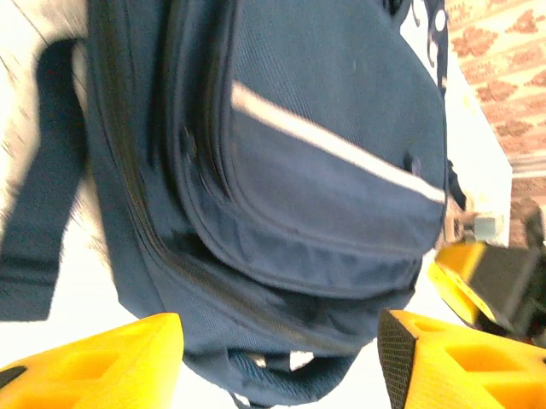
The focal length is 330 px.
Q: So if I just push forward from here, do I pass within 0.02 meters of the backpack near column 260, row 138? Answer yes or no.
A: No.
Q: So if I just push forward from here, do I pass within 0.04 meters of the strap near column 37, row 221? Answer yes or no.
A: No.
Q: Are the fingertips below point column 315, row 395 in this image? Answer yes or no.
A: No.
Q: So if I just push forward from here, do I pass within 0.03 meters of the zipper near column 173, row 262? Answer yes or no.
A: No.
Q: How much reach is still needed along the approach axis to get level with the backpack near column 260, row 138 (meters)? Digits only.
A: 0.087
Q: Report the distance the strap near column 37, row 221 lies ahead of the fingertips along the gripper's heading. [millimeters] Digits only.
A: 58
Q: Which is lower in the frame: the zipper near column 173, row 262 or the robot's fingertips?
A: The robot's fingertips.
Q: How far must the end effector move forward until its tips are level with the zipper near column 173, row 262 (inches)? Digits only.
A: 2.1
